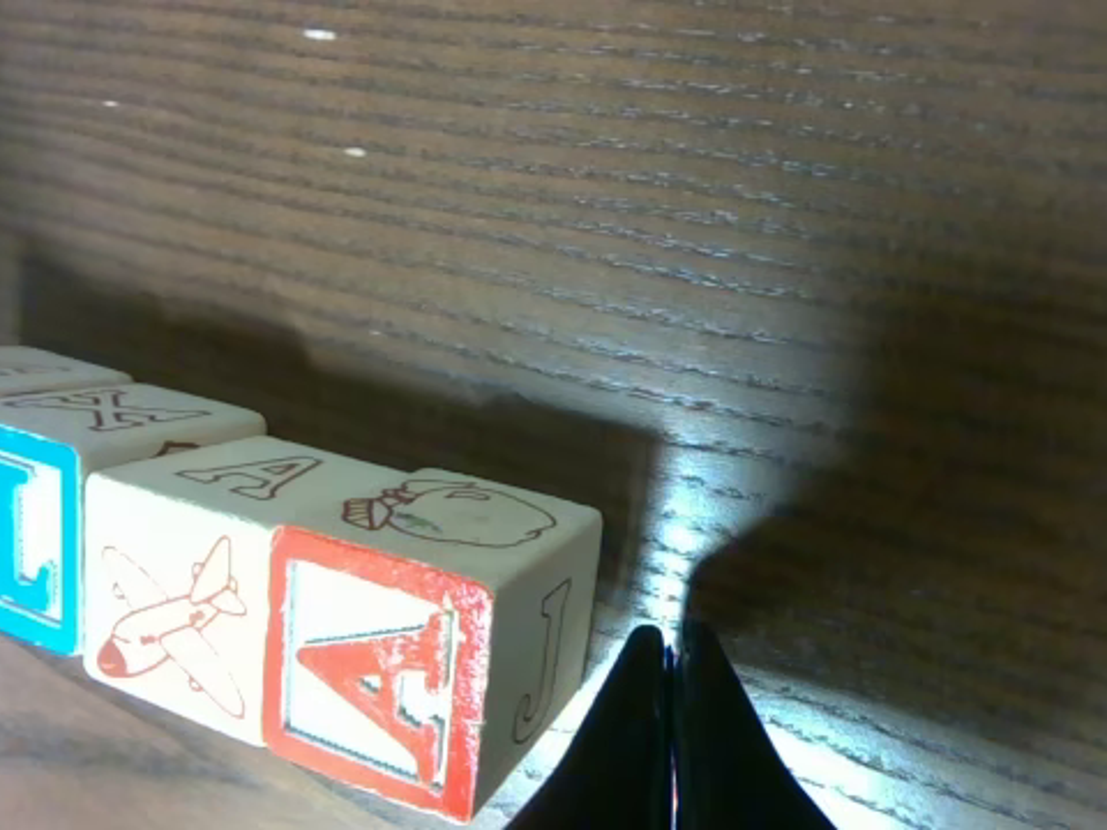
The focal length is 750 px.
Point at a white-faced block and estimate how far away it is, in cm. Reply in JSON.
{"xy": [190, 508], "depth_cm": 8.8}
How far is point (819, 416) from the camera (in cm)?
9.3
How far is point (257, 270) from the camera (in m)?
0.118
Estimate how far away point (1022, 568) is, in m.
0.088
